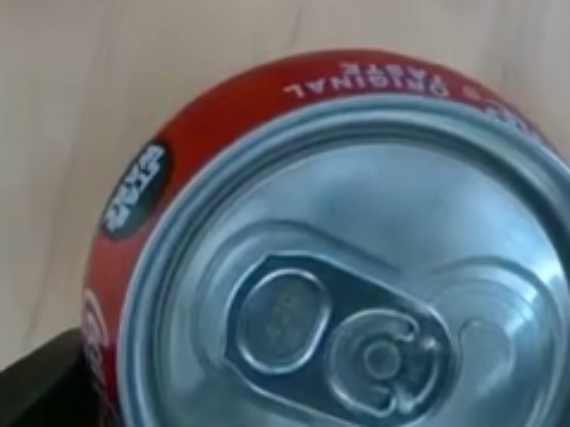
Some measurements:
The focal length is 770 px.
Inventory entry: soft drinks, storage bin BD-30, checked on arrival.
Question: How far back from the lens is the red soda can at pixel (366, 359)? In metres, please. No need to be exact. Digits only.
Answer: 0.09

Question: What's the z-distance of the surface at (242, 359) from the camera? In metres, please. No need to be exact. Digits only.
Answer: 0.08

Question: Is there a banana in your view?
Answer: No, there isn't.

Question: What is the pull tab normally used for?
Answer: It is lifted to break the seal and open a drink.

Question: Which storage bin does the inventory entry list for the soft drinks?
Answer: The soft drinks are listed in storage bin BD-30.

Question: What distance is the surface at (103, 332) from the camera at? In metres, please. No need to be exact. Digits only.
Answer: 0.09

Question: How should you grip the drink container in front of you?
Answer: Hold it gently around its sides so the thin metal doesn't dent.

